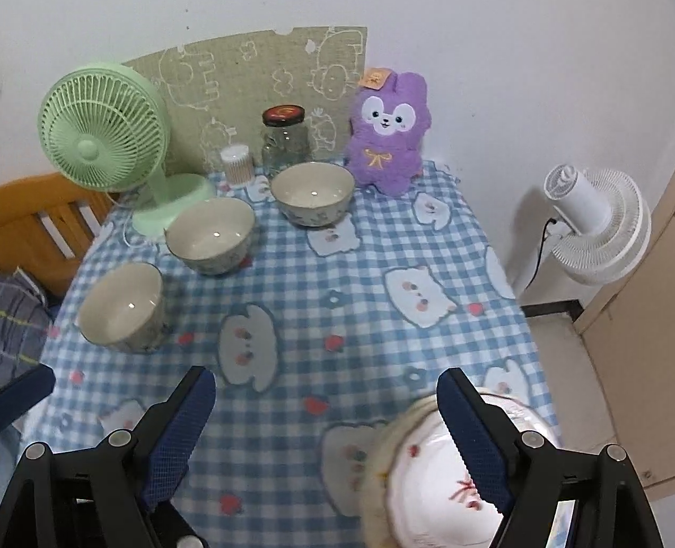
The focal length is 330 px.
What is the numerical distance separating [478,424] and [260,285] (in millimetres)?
381

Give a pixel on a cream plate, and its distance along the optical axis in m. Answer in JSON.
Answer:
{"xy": [428, 493], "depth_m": 0.237}

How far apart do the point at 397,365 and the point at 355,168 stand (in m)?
0.343

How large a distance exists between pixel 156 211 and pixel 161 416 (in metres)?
0.537

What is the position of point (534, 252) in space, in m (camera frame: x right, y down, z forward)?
(0.472, -0.056, 0.682)

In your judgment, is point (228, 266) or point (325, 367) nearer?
point (325, 367)

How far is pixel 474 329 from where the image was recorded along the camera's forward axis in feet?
1.256

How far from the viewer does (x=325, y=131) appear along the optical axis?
23.17 inches

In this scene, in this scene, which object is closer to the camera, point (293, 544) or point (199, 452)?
point (293, 544)

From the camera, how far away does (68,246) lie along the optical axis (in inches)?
26.58

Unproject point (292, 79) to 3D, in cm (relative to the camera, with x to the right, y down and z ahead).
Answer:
(-7.5, -34.5, 50.0)

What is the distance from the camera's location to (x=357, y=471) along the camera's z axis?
27.8cm

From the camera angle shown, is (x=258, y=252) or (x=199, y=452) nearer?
(x=199, y=452)

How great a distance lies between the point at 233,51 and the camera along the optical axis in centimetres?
44.4

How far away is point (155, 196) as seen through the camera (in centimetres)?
51.3

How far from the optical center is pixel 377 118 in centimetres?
49.1

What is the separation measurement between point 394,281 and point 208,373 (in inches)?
13.89

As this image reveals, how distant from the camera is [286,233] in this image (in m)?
0.496
